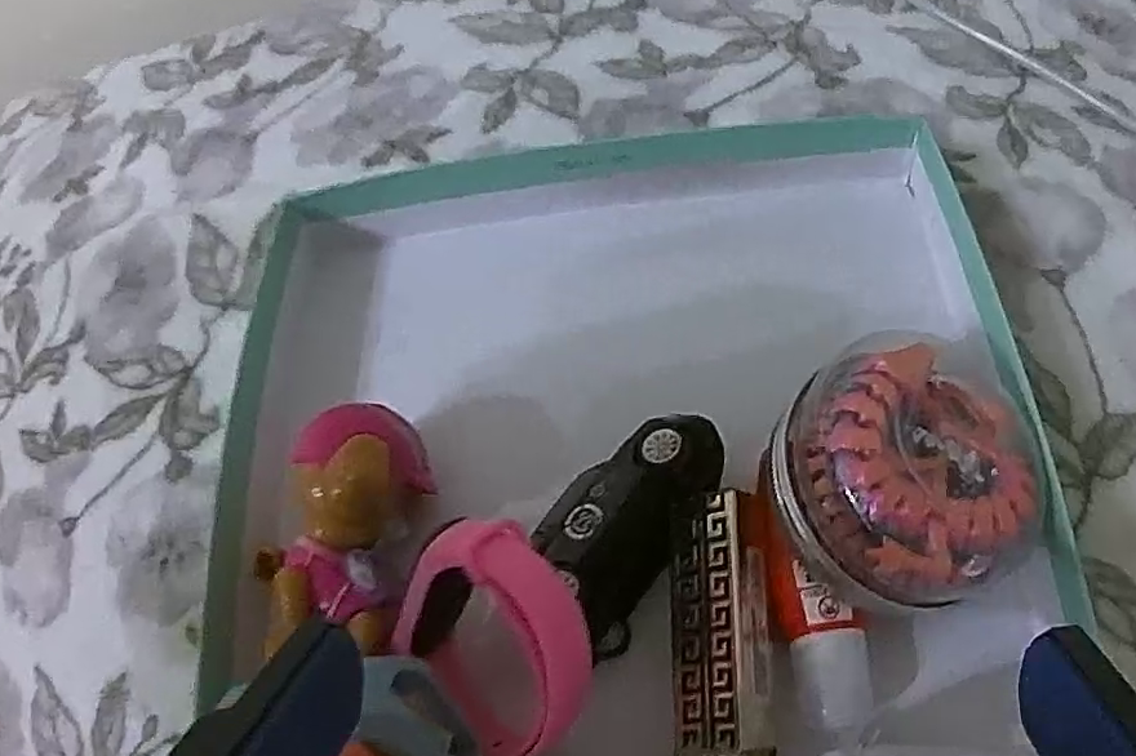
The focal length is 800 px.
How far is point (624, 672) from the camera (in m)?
0.201
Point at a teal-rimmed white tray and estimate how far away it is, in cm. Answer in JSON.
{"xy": [981, 287], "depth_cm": 22.8}
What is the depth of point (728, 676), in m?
0.176
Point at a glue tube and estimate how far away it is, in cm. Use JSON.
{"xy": [813, 622], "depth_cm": 18.6}
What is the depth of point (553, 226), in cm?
27.6
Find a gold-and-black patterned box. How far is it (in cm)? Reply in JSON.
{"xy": [719, 648], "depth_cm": 18.0}
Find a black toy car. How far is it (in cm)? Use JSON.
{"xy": [626, 506], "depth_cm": 19.2}
